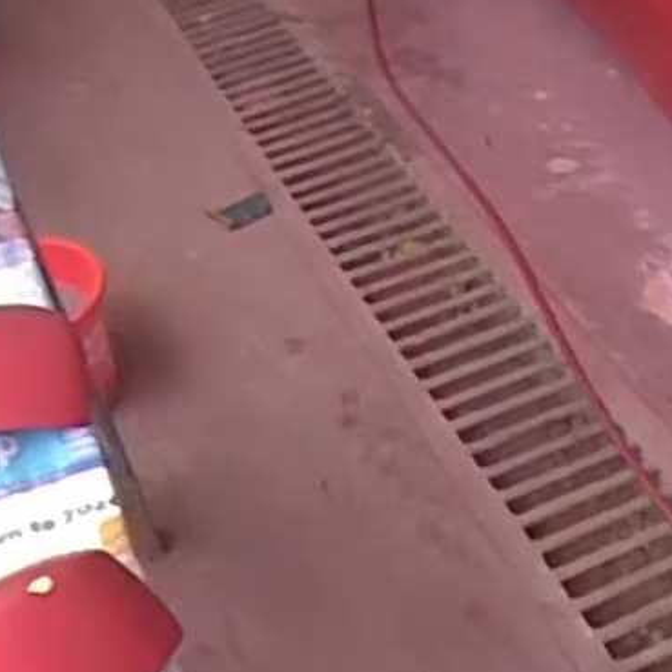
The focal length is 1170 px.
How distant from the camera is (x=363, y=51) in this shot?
8.938ft

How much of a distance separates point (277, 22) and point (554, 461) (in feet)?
5.081

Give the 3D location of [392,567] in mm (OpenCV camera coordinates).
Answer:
(75, 310, 1574)

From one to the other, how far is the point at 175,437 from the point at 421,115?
105.7cm

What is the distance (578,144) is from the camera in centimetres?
235.7

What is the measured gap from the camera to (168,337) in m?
1.881

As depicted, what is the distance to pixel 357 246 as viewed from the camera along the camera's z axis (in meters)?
2.143

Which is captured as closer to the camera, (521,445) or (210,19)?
(521,445)

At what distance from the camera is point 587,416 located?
1787 millimetres

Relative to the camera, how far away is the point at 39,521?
2.484 ft

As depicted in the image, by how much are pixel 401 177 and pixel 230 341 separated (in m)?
0.590

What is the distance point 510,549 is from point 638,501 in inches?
8.81

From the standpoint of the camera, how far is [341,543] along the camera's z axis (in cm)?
160.0

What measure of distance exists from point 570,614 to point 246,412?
566 mm

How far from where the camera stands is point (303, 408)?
1.782 m

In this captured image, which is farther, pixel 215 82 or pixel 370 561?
pixel 215 82

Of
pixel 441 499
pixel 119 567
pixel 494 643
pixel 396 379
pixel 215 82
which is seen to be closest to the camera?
pixel 119 567

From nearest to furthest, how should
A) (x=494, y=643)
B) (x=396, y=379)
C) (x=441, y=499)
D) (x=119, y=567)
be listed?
(x=119, y=567) < (x=494, y=643) < (x=441, y=499) < (x=396, y=379)

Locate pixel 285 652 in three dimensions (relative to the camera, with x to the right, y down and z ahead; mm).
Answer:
(-66, 406, 1502)

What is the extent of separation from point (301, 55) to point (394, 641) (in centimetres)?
160.3

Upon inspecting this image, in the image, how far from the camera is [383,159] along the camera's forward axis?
2.356m

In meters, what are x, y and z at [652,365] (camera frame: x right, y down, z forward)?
(0.489, 0.045, 1.815)

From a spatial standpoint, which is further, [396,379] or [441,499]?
[396,379]
